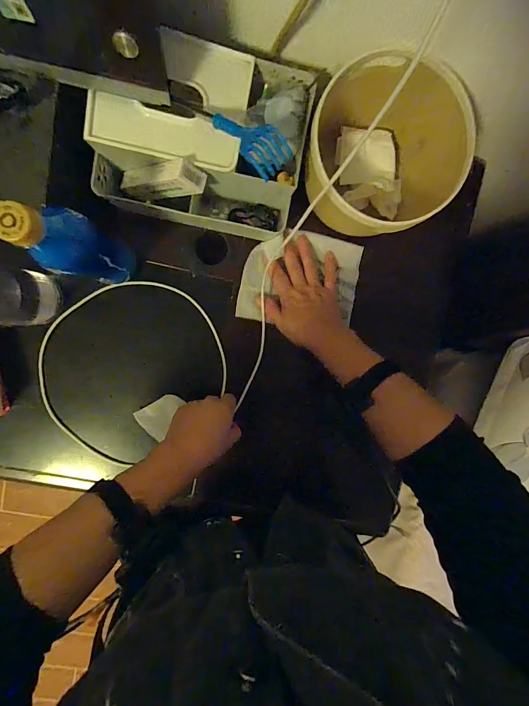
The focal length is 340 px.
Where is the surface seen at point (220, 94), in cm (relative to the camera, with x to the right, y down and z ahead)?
(-4.7, -27.1, 35.8)

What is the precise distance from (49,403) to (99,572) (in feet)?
0.840

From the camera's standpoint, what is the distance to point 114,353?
530mm

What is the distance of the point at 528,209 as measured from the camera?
0.640 meters

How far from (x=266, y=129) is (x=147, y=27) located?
0.531ft

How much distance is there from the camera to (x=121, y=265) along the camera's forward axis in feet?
1.470

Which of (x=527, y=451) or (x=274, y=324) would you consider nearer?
(x=274, y=324)

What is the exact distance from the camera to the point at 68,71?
0.333 metres

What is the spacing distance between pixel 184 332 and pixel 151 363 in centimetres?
7.2

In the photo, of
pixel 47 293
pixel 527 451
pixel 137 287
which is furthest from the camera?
pixel 527 451

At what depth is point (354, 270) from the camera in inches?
19.19

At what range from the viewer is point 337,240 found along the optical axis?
0.478 meters

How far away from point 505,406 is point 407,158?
52.8 centimetres

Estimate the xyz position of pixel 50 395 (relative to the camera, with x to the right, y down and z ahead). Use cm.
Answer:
(-30.3, 6.0, 48.3)

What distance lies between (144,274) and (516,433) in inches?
30.02

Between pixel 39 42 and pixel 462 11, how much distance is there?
0.645m

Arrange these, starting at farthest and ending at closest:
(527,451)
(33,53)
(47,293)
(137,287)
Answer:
1. (527,451)
2. (137,287)
3. (47,293)
4. (33,53)

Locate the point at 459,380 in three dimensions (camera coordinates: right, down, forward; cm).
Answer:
(41.2, 5.8, 71.6)

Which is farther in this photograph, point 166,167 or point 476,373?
point 476,373

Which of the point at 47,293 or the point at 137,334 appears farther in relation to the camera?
the point at 137,334

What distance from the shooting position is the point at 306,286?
47.7 centimetres

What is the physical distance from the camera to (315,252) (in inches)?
19.03

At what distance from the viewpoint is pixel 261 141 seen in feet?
1.032
